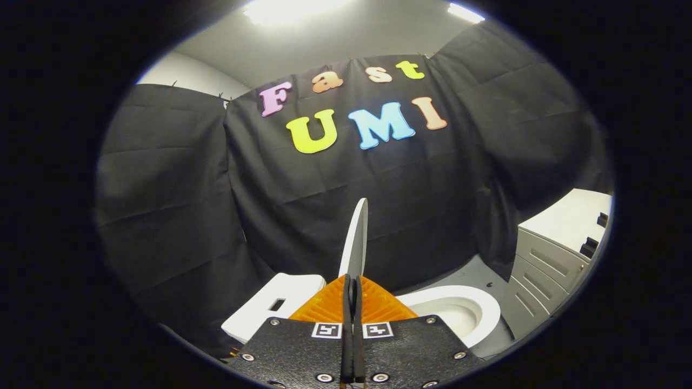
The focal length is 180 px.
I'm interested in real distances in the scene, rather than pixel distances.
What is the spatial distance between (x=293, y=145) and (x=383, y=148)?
1.891ft

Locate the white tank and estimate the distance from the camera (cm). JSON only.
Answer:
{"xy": [270, 308], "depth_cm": 35.1}

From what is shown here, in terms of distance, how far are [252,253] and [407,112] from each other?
150.4 cm

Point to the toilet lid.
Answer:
(357, 237)

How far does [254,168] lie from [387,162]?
85.4cm

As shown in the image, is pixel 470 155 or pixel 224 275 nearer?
pixel 224 275

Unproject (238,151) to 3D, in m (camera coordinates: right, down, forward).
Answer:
(-0.805, -0.402, 1.008)

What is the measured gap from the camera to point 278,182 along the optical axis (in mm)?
1043

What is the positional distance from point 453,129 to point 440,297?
119.9 cm

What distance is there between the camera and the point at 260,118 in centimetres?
104.0

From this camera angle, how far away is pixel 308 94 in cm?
104.5

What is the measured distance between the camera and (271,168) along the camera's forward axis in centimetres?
103.9

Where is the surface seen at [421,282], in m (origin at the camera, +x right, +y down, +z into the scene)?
(0.516, 0.706, 1.152)

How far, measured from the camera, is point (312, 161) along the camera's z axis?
105.0 centimetres

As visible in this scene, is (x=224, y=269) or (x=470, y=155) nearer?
(x=224, y=269)

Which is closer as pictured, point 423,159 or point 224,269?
point 224,269

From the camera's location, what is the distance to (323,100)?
1.043 meters

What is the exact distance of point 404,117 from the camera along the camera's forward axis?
3.335 ft

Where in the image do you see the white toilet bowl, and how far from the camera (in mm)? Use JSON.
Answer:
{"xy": [470, 310], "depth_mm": 345}

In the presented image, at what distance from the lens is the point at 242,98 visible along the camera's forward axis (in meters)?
1.038
